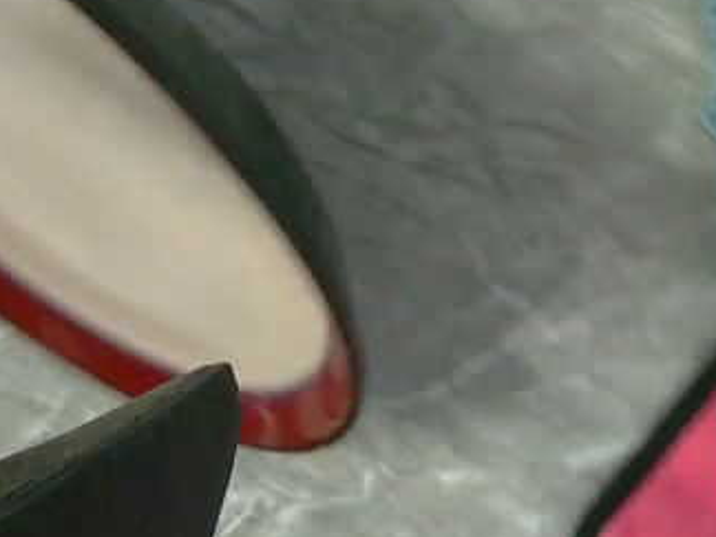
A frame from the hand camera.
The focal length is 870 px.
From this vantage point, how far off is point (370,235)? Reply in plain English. The camera is 28.2 centimetres from point (370,235).
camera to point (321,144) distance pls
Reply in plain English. I'd say 28.1 centimetres.
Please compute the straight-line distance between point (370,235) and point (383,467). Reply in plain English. Approximately 8.1 centimetres.
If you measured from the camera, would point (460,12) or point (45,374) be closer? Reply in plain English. It looks like point (460,12) is nearer.
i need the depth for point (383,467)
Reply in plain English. I'd estimate 30.0 centimetres.
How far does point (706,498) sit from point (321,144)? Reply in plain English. I get 16.6 centimetres.
